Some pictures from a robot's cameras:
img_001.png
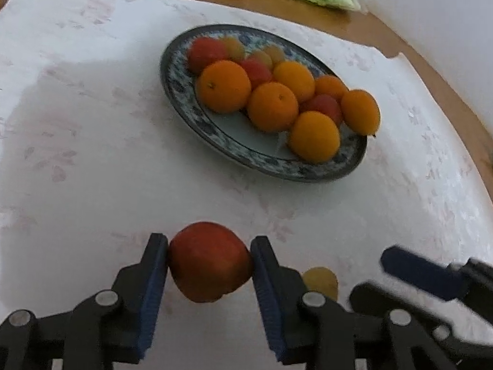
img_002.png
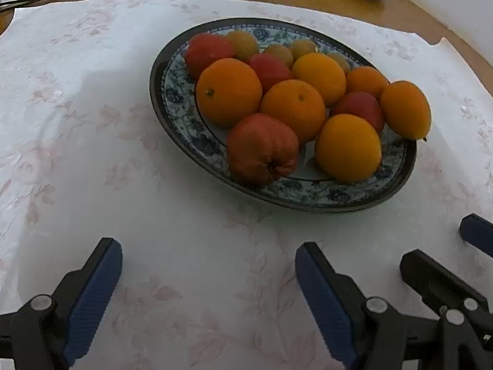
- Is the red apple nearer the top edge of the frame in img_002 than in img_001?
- yes
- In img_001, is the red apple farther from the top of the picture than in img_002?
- yes
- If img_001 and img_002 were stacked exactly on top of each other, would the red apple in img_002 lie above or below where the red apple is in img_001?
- above
